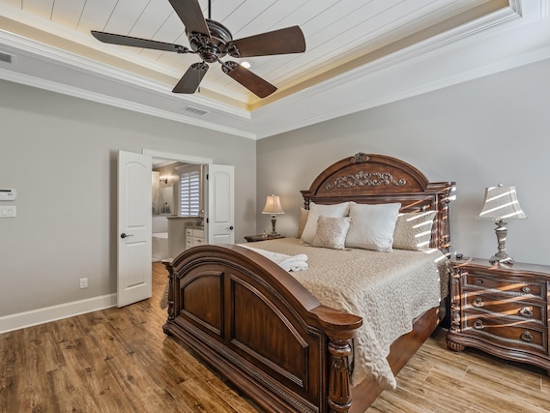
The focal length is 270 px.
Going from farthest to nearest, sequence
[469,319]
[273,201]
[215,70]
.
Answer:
[273,201]
[215,70]
[469,319]

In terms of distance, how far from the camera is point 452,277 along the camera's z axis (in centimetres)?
242

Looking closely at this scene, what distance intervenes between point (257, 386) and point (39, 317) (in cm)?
290

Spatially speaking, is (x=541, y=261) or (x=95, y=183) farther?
(x=95, y=183)

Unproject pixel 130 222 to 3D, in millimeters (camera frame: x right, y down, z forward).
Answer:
(-1914, 218, 3673)

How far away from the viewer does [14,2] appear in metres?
2.37

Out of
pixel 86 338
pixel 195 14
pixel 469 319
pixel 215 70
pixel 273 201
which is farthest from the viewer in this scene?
pixel 273 201

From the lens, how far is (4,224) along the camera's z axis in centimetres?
299

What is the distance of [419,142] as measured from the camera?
3.14m

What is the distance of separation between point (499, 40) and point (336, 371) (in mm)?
2902

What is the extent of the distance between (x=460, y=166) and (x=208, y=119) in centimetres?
360

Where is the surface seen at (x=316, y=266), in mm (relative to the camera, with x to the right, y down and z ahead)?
(324, 459, 2056)

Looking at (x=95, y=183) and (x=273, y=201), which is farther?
(x=273, y=201)

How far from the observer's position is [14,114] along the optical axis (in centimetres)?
305

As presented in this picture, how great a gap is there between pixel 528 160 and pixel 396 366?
2.25m

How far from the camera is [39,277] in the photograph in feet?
10.4

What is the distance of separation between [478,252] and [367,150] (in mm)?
1758

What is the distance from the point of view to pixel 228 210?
4.85 m

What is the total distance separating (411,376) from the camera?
201cm

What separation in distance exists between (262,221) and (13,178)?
136 inches

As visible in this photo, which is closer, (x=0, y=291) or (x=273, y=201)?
(x=0, y=291)

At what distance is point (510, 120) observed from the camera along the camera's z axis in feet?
8.28

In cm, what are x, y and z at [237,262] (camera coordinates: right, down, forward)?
(-26, 40, 192)
